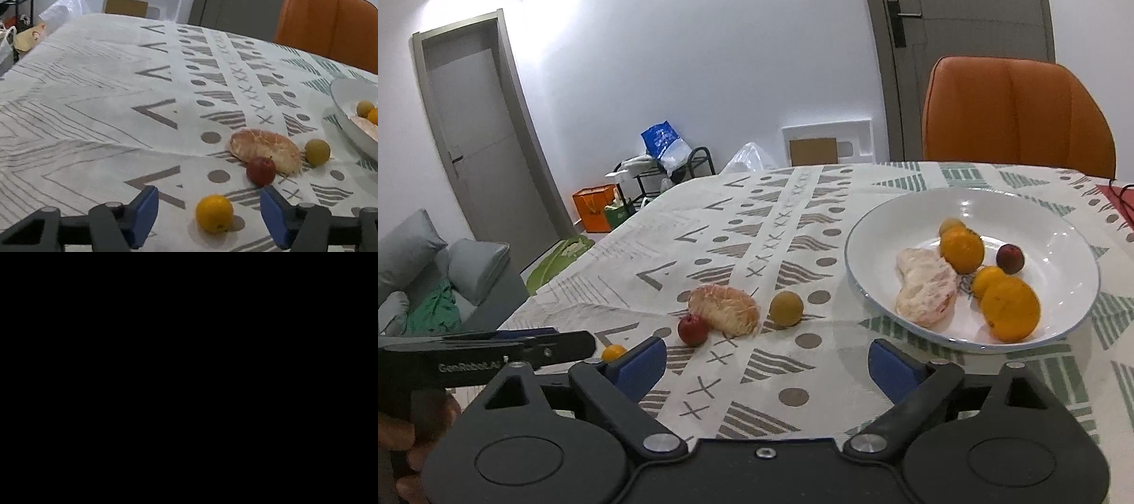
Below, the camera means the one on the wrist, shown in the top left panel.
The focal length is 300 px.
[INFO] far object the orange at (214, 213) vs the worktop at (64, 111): The worktop.
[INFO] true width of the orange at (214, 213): 0.026 m.
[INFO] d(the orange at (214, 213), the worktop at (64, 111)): 0.164 m.
